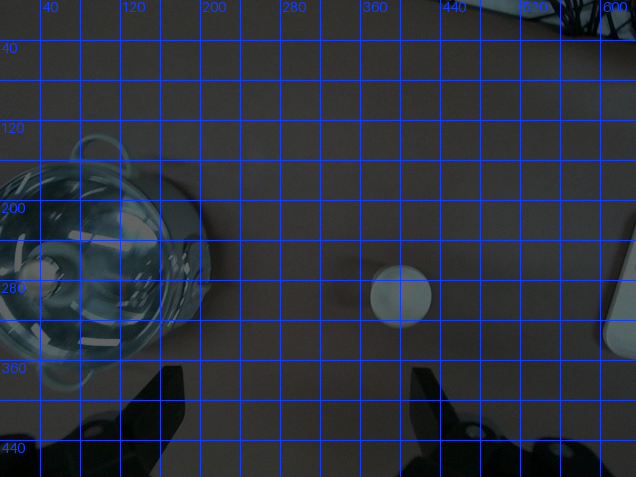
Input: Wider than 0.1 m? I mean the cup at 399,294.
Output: no
